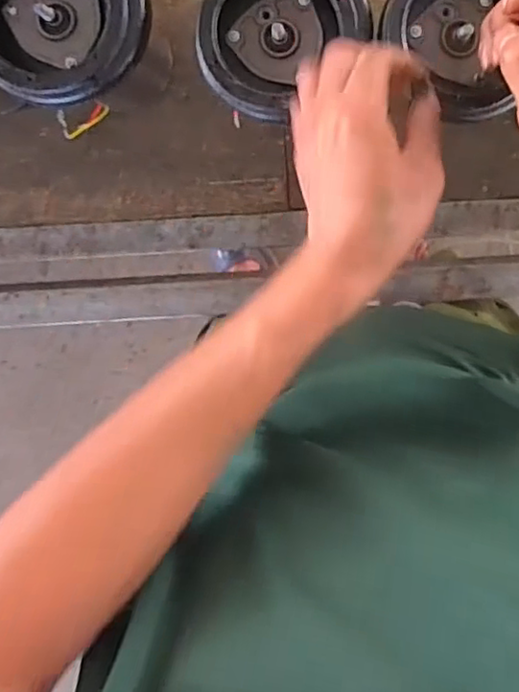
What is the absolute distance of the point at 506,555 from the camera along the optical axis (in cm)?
27.8

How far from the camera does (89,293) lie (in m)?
0.626

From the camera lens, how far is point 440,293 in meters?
0.593

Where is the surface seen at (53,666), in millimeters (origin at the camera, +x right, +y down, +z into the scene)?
(-84, 126, 327)

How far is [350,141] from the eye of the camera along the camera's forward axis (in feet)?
0.981

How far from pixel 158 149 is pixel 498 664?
49.7cm

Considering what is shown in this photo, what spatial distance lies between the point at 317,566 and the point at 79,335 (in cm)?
130.8

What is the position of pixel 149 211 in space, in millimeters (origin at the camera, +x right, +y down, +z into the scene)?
(-107, -143, 608)

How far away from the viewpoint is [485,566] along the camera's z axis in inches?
10.89

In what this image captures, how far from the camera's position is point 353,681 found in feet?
0.846

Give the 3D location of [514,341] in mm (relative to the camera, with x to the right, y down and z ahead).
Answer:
(211, -10, 493)

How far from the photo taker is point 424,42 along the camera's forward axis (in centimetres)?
38.4

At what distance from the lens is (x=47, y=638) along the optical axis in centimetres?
32.0

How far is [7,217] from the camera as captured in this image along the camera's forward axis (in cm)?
62.9
